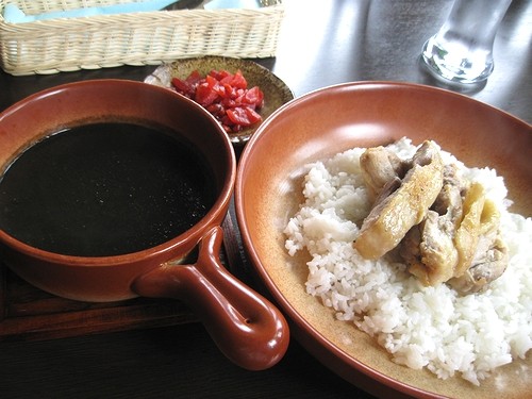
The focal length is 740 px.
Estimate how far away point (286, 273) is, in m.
0.463
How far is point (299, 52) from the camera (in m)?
0.717
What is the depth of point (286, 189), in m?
0.524
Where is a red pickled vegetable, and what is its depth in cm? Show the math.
Position in the image: (223, 97)
Opposite edges: (173, 78), (261, 117)
Size in pixels = sqrt((261 - 173)^2 + (117 - 78)^2) = 96 px
True size ≈ 7.7 cm
Depth = focal length * true size / size in pixels = 740 * 7.7 / 96 = 59.4 cm
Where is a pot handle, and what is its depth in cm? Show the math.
Position in the image: (222, 305)
Opposite edges: (167, 262), (282, 355)
Size in pixels = sqrt((282 - 167)^2 + (355 - 262)^2) = 148 px
True size ≈ 7.3 cm
Depth = focal length * true size / size in pixels = 740 * 7.3 / 148 = 36.5 cm
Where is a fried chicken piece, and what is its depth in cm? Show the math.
Position in the image: (436, 234)
Opposite edges: (422, 282), (455, 167)
Size in pixels = sqrt((455 - 422)^2 + (282 - 167)^2) = 120 px
True size ≈ 7.2 cm
Depth = focal length * true size / size in pixels = 740 * 7.2 / 120 = 44.4 cm
